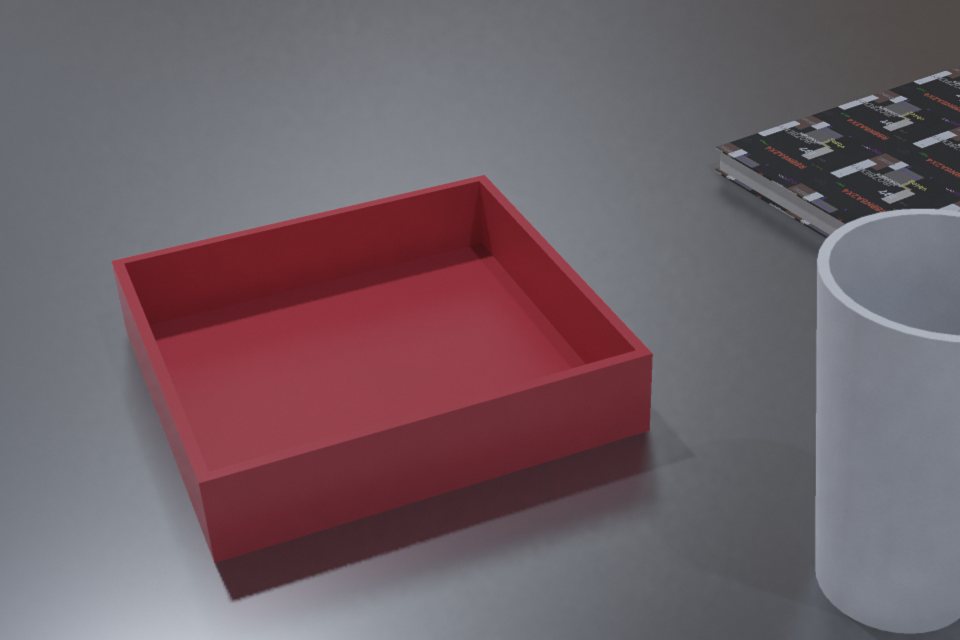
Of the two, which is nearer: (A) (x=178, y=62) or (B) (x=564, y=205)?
(B) (x=564, y=205)

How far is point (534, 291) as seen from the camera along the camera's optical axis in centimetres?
55.1

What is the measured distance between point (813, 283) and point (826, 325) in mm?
205

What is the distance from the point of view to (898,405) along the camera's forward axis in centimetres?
35.5

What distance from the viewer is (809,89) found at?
0.722 metres

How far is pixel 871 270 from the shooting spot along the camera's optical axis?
395 millimetres

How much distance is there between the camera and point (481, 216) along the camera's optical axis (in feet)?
1.932

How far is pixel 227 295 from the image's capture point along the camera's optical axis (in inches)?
22.04

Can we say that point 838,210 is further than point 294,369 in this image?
Yes

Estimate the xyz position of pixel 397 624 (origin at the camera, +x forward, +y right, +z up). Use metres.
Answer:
(0.417, -0.025, -0.092)

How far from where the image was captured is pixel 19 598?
43.2 cm

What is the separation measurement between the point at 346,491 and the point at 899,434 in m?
0.178

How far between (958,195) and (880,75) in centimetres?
15.6

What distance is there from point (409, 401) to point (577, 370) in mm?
72

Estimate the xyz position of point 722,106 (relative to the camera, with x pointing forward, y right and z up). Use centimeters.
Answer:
(70.8, 12.4, 10.9)

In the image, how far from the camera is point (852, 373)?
36.1cm

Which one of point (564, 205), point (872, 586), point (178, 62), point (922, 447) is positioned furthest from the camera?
point (178, 62)
